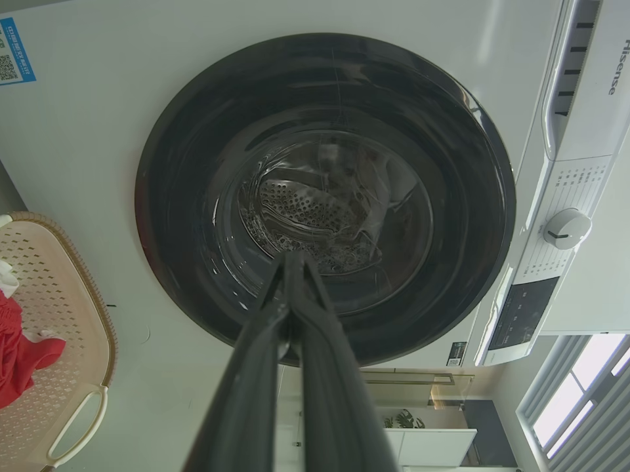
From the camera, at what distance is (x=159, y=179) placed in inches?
14.98

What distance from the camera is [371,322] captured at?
51.1cm

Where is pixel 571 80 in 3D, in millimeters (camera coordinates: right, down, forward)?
(278, -168, 360)

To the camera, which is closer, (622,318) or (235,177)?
(235,177)

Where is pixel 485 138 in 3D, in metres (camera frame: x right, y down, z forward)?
(0.177, -0.101, 0.345)

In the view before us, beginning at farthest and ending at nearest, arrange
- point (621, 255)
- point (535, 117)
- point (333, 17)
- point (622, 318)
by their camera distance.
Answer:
point (622, 318)
point (621, 255)
point (535, 117)
point (333, 17)

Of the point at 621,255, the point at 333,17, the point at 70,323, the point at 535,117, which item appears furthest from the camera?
the point at 621,255

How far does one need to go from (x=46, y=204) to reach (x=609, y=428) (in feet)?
9.584

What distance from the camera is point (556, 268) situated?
0.506 meters

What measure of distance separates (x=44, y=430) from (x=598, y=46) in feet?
2.611

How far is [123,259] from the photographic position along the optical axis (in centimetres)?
48.0

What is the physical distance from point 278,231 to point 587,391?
2.725 m

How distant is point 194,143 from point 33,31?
0.225 metres

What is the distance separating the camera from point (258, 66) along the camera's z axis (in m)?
0.330

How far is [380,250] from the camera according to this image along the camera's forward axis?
48.6 centimetres

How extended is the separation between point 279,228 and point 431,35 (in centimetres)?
30.7

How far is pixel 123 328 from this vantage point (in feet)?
1.837

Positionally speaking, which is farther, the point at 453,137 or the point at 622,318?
the point at 622,318

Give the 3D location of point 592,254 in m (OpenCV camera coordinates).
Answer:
(0.450, 0.029, 0.533)

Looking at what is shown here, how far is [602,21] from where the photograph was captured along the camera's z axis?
330mm

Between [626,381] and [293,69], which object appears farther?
[626,381]

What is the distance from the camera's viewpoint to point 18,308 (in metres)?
0.401

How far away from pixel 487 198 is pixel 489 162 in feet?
0.143
